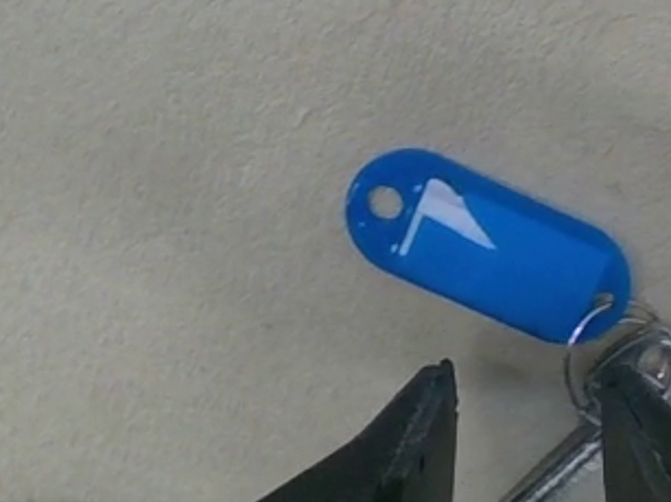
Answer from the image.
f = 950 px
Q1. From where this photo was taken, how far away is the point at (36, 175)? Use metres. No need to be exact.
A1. Looks like 0.17 metres.

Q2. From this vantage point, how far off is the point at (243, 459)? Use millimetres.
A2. About 183 millimetres from the camera.

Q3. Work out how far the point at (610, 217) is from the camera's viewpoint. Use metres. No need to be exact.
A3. Maybe 0.15 metres.

